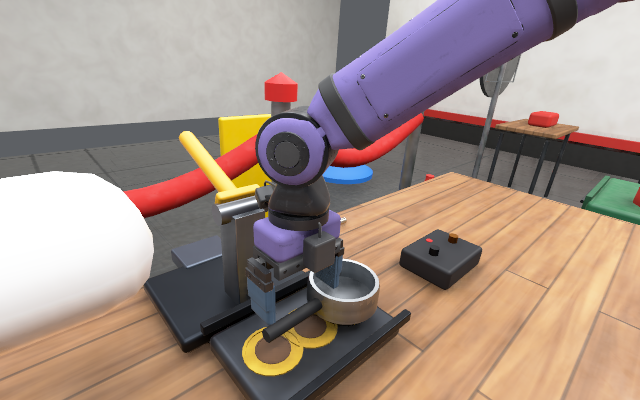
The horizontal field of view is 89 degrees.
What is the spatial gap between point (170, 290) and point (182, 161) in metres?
3.57

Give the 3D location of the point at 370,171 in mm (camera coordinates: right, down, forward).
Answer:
(339, -191, 2176)

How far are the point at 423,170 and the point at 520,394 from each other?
3785mm

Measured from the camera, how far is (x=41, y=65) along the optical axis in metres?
4.59

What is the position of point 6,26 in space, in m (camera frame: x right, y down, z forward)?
(-4.106, -2.272, 4.244)

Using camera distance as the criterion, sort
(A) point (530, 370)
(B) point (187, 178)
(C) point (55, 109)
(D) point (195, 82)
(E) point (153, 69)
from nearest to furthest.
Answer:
(A) point (530, 370), (B) point (187, 178), (C) point (55, 109), (E) point (153, 69), (D) point (195, 82)

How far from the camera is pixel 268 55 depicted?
6.92m

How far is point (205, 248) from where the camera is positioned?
647 millimetres

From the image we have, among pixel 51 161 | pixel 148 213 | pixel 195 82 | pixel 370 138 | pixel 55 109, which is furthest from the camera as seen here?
pixel 195 82

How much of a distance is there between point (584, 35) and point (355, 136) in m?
5.71

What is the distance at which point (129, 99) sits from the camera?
17.885 ft

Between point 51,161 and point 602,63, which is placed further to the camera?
point 602,63

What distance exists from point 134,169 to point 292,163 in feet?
12.10

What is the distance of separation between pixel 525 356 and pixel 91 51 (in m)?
6.32

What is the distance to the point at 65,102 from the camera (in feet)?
16.08

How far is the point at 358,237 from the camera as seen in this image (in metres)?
0.79

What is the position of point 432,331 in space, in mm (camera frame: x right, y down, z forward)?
(180, 211, 519)

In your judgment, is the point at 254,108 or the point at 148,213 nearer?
the point at 148,213

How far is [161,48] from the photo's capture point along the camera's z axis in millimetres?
5525

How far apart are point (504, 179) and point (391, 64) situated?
4.20 meters

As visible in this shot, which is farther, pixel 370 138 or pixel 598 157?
pixel 598 157

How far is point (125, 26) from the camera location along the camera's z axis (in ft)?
16.71

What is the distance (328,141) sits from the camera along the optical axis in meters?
0.31
